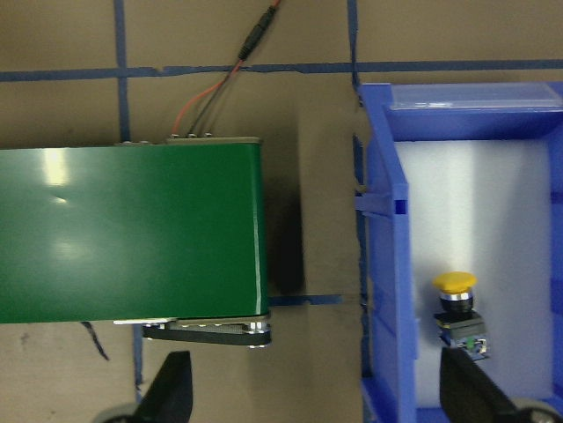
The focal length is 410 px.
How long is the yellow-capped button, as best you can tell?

3.9 centimetres

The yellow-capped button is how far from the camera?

38.3 centimetres

